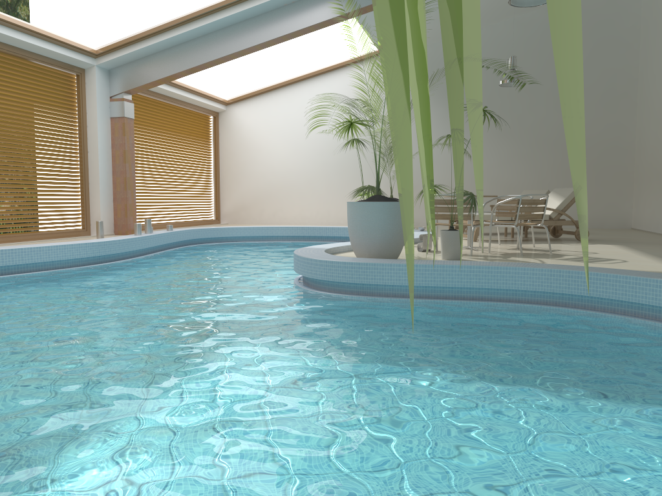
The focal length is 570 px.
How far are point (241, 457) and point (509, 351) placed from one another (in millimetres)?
2031

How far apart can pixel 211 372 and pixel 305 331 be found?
106cm

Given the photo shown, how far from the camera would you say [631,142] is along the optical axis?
12902mm

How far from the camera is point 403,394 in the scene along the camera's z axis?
8.94ft

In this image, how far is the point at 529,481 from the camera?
1.89 meters

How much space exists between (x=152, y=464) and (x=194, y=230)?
9.85m

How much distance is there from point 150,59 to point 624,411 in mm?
9974

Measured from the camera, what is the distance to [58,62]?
966 centimetres

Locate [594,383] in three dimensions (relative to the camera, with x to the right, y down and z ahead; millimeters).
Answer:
(1331, 684, 2896)

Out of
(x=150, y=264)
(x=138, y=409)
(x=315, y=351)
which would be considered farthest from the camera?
(x=150, y=264)

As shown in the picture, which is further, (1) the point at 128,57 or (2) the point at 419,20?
(1) the point at 128,57

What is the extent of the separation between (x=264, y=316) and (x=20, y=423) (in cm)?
231

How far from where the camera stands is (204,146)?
15278mm

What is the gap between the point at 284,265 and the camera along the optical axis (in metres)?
8.04

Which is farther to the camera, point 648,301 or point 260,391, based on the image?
point 648,301

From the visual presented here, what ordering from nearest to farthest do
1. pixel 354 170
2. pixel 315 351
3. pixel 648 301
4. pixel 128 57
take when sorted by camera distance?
pixel 315 351
pixel 648 301
pixel 128 57
pixel 354 170

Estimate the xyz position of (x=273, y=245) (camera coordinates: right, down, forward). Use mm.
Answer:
(-1151, -46, 11529)

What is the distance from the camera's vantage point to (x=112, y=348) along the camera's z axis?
358cm

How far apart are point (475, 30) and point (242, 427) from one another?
233 centimetres

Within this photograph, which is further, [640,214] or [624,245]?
[640,214]

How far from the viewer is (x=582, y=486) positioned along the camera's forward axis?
1.85 m

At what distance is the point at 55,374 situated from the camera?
9.96 feet

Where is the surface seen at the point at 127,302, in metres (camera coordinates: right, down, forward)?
(-1.84, 0.49, 5.17)
